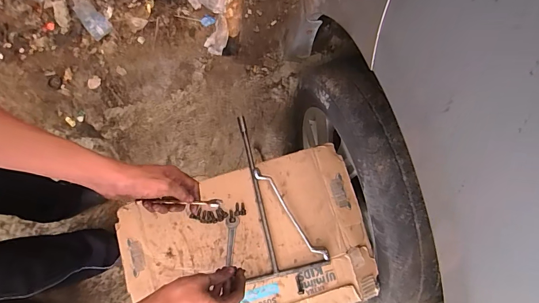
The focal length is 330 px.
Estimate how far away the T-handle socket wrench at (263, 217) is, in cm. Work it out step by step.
Edge pixels: (242, 115), (255, 281)
Physical size across the line of sight ≈ 31.1 cm
Size in the image = sqrt((255 - 242)^2 + (281 - 115)^2) = 167 px
Depth = focal length * physical size / size in the image = 330 * 31.1 / 167 = 61.5 cm
